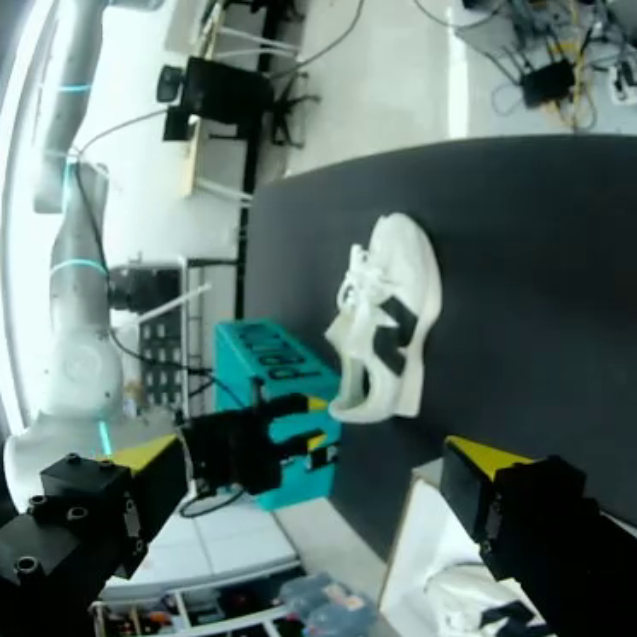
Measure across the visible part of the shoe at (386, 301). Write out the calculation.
Actual size: about 27.7 cm
Edge pixels: (361, 422), (405, 215)
Size in pixels = sqrt((405 - 361)^2 + (422 - 215)^2) = 212 px
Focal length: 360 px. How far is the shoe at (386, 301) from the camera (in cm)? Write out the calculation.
Depth = focal length * actual size / size in pixels = 360 * 27.7 / 212 = 47.0 cm
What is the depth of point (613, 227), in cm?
24.5
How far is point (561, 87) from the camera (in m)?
0.732
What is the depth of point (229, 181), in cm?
323.2
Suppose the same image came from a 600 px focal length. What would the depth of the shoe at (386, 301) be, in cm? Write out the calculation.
Depth = focal length * actual size / size in pixels = 600 * 27.7 / 212 = 78.4 cm
